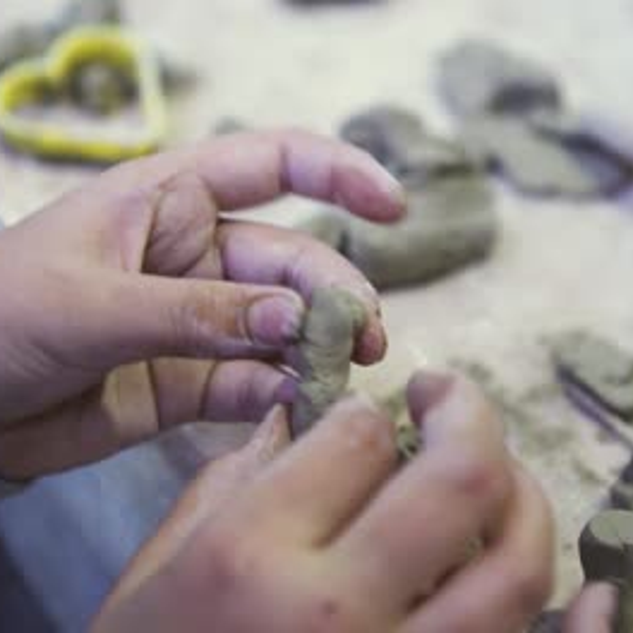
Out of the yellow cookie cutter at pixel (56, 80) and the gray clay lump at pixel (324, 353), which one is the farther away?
the yellow cookie cutter
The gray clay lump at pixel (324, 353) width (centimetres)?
approximately 1.3 cm
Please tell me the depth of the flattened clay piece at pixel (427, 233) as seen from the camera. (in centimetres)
approximately 56.6 cm
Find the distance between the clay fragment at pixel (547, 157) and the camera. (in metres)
approximately 0.614 m
